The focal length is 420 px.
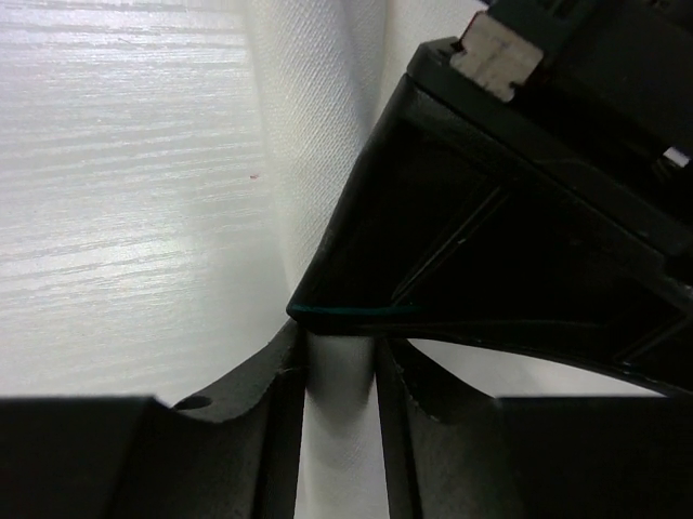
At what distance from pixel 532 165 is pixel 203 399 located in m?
0.07

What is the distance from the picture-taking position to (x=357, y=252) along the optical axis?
100 millimetres

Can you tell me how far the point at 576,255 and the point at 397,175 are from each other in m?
0.04

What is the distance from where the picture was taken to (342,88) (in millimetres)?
119

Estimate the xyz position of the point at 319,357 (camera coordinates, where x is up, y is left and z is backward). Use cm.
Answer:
(-2.9, 0.7, -12.8)

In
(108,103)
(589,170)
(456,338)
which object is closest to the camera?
(589,170)

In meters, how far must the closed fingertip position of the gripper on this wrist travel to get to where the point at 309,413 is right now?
0.03

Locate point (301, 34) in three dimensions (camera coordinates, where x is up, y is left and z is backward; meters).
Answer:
(0.062, 0.012, -0.115)

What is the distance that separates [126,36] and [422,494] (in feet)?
0.45

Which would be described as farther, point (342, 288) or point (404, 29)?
point (404, 29)

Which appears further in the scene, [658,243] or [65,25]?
[65,25]

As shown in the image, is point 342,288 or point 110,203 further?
point 110,203

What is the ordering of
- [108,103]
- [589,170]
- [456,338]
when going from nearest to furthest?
1. [589,170]
2. [456,338]
3. [108,103]

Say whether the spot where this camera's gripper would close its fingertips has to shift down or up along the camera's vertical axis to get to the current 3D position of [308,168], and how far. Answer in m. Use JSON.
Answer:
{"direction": "up", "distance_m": 0.048}

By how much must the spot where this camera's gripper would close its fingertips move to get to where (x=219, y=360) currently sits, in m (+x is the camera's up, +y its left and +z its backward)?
(-0.015, 0.043, -0.001)

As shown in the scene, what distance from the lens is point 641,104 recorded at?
54mm

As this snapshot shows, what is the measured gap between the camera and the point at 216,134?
0.13m

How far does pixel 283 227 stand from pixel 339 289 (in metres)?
0.04

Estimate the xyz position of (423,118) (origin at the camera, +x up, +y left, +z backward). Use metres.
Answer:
(0.023, -0.013, -0.069)

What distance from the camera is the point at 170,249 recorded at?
0.452 ft

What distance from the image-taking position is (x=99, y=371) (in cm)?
14.2

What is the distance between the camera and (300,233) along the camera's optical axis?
136mm

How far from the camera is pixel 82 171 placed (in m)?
0.13

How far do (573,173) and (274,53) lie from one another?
9.1cm

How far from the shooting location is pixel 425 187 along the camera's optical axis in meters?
0.08

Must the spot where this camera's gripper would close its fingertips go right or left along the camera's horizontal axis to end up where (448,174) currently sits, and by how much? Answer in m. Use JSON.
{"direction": "right", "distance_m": 0.021}

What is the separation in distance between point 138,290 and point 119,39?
76 mm
